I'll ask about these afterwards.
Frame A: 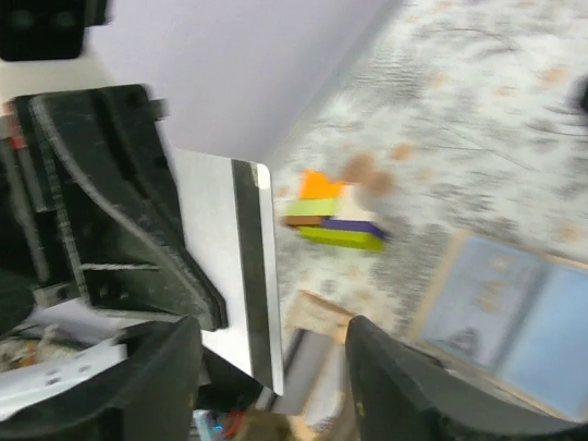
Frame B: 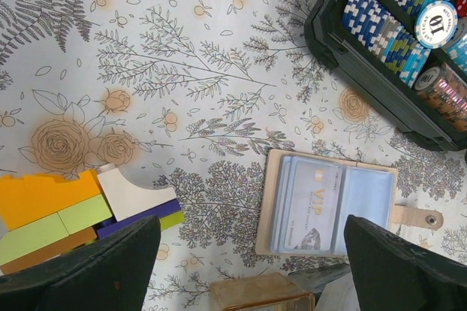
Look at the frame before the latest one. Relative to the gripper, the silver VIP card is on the right.
